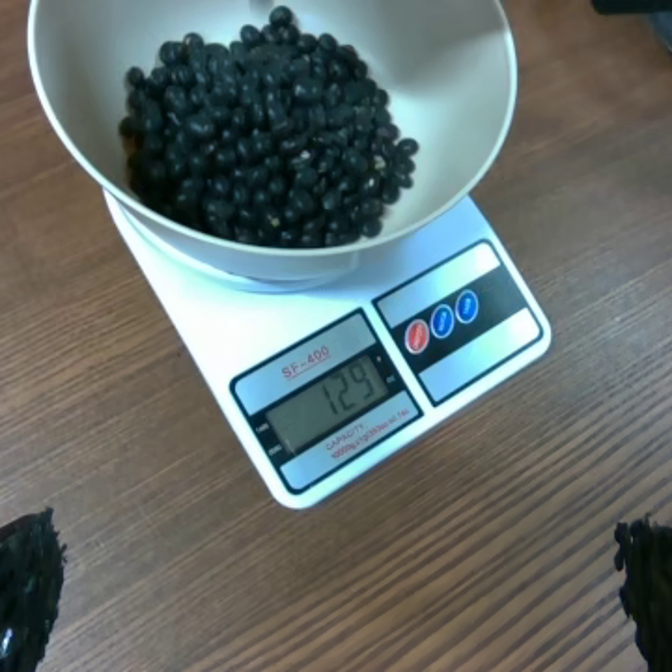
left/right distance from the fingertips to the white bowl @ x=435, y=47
Right 0.034 meters
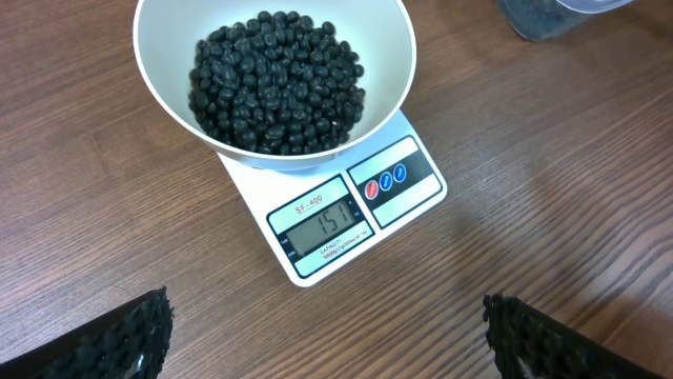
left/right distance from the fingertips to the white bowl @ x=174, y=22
Left 0.107 meters
